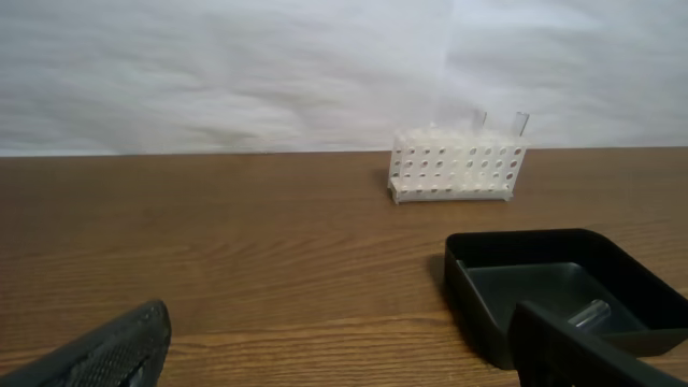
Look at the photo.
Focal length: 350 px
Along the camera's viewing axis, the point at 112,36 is 50.6 cm out.
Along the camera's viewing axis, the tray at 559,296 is 35.1 cm out.
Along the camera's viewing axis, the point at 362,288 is 35.0 cm out.
